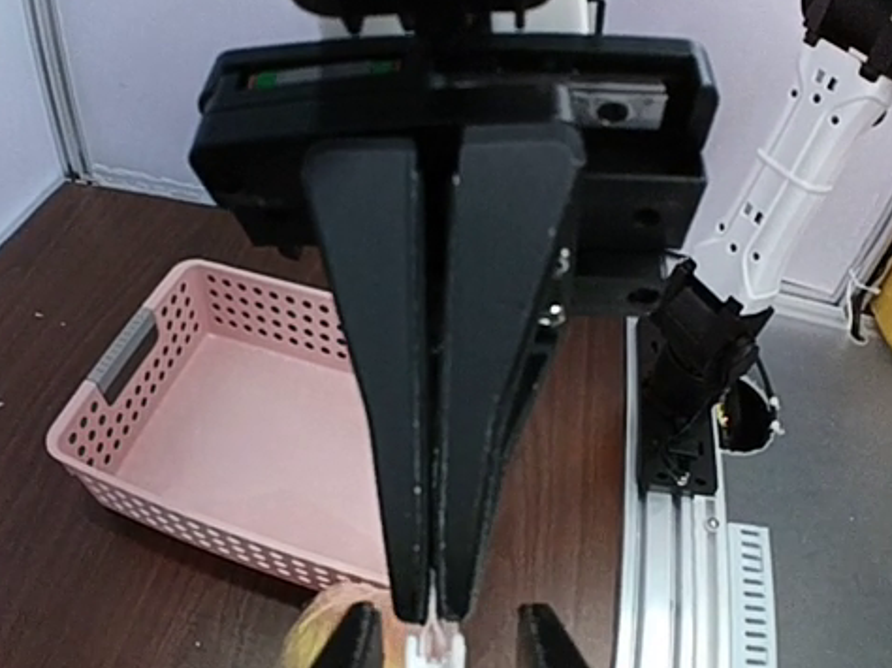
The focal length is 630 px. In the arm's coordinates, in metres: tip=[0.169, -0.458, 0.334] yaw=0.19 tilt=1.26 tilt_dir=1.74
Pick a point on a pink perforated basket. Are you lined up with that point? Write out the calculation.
Pink perforated basket: pixel (215, 426)
Where the gripper would land if lowered vertically: (449, 631)
Offset right in the image ≈ -0.165 m
Offset up in the image ≈ 0.258 m
Image right, in the arm's axes = (cos(yaw), sin(yaw)) = (cos(0.19), sin(0.19)) = (0.982, 0.189)
Image up, in the arm's axes = (-sin(yaw), cos(yaw)) = (-0.189, 0.982)
Move = offset right × image right + offset up × image up = -0.165 × (0.982, 0.189) + 0.258 × (-0.189, 0.982) = (-0.211, 0.222) m
Target = tip + move = (0.169, -0.458) + (-0.211, 0.222) = (-0.042, -0.236) m
Length of the move = √((-0.211)² + 0.222²) = 0.306 m
Lined up (within 0.02 m)? 0.306 ≥ 0.02, so no
